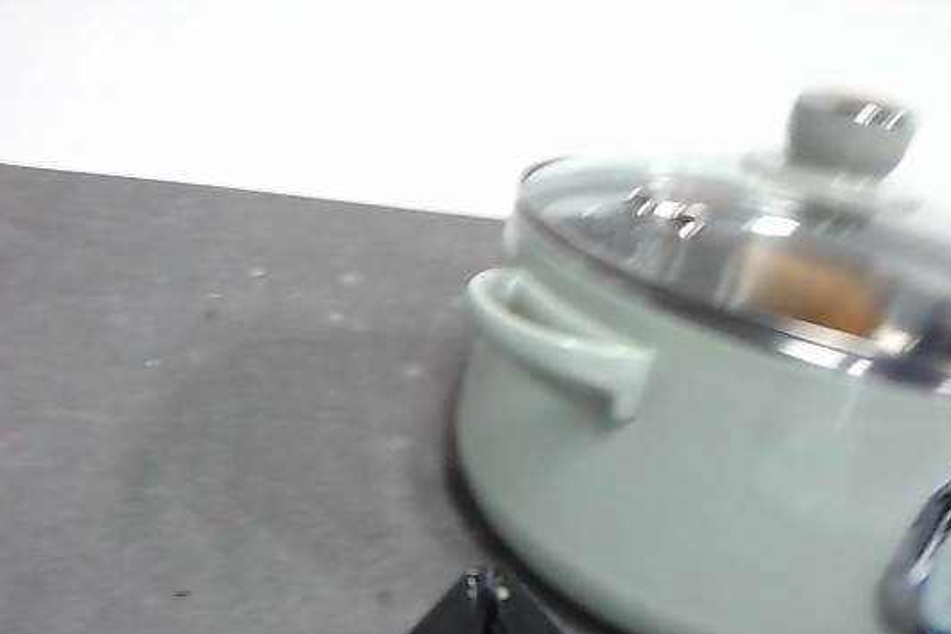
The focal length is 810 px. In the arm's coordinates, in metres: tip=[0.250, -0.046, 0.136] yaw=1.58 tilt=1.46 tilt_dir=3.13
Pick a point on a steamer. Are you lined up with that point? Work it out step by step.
Steamer: pixel (708, 498)
Spot straight below the gripper: below the picture
Error right in the picture ~ 0.080 m
Error up in the picture ~ 0.114 m
Picture right, in the arm's axes = (cos(yaw), sin(yaw)) = (cos(1.58), sin(1.58)) = (-0.009, 1.000)
Picture up, in the arm's axes = (-sin(yaw), cos(yaw)) = (-1.000, -0.009)
Move = error right * picture right + error up * picture up = 0.080 * (-0.009, 1.000) + 0.114 * (-1.000, -0.009) = (-0.115, 0.079) m
New position = tip + move = (0.250, -0.046) + (-0.115, 0.079) = (0.135, 0.033) m
Distance to move = sqrt((-0.115)**2 + 0.079**2) = 0.140 m
Lined up (within 0.02 m)? 0.140 >= 0.02, so no
